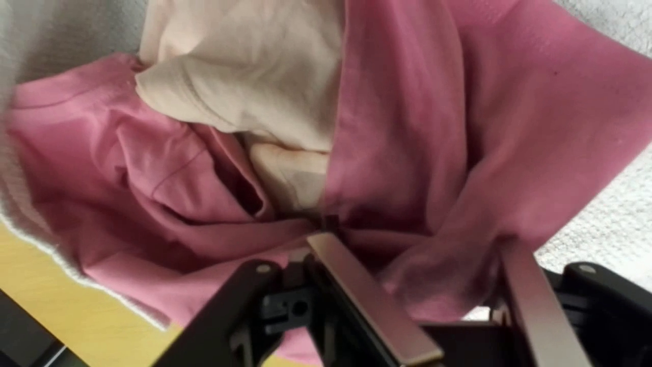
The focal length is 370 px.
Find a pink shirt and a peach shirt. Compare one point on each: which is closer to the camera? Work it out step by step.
Pink shirt: pixel (540, 127), depth ≈ 13.2 cm
Peach shirt: pixel (270, 67), depth ≈ 15.7 cm
Compare the depths: 13.2 < 15.7
Closer to the camera: pink shirt
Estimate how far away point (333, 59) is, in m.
0.153
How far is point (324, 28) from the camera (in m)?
0.151
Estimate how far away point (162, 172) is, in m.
0.185
